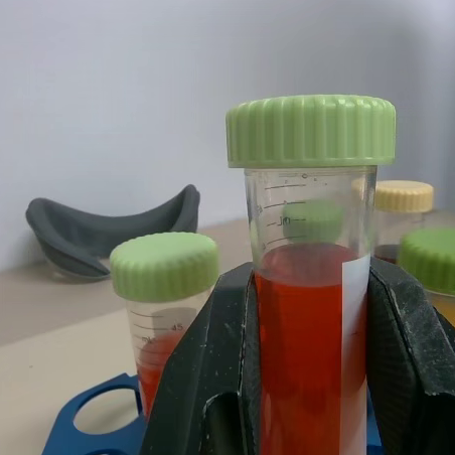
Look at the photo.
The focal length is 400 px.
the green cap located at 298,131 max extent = 3.1 centimeters
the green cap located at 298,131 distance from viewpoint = 6.6 centimeters
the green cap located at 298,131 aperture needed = 1.1 centimeters
